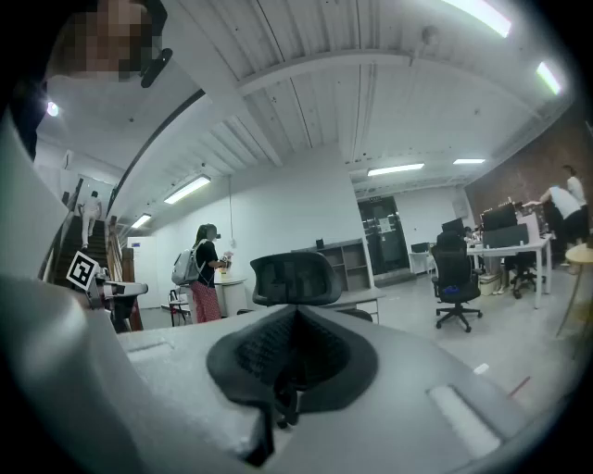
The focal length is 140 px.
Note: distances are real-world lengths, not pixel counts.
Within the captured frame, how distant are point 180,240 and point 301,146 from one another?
10.272ft

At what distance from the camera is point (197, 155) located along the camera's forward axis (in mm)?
1747

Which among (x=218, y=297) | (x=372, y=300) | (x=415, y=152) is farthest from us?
(x=415, y=152)

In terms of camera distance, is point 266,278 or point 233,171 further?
point 233,171

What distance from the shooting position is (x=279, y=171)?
2157 mm

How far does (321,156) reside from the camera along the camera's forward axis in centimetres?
201.7

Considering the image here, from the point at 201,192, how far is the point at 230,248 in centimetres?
150.5

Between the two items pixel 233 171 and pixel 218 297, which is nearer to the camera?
pixel 218 297

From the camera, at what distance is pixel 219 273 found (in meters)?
2.08

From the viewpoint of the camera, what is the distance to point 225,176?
2.43 meters

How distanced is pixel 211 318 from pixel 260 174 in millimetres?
2262

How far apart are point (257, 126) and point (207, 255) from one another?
163.0 centimetres

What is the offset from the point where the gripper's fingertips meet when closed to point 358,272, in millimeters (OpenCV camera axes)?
(782, 416, 1536)

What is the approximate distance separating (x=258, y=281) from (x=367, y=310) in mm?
1215

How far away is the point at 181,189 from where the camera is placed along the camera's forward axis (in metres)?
1.85

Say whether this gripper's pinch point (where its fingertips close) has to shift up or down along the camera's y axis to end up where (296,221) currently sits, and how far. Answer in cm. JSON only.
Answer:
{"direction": "up", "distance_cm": 24.7}

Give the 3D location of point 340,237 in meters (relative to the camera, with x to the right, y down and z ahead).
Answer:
(0.581, 0.028, 1.792)

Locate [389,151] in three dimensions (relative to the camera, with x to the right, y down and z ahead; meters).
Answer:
(1.896, -1.712, 2.283)

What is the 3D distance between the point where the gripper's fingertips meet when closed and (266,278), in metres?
0.42

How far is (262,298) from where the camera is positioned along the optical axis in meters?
0.50

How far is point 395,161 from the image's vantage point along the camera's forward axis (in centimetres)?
246.8

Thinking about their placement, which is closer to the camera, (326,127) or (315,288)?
(315,288)

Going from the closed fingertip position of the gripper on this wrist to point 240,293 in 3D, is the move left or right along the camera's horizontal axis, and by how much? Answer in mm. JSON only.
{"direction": "left", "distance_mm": 740}

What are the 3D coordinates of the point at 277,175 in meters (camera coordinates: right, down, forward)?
(-0.306, -0.974, 2.154)

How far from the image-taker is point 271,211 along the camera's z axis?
2085 mm

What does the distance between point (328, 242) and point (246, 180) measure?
1759mm

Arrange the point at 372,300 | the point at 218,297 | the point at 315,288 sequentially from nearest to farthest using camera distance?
the point at 315,288 → the point at 372,300 → the point at 218,297
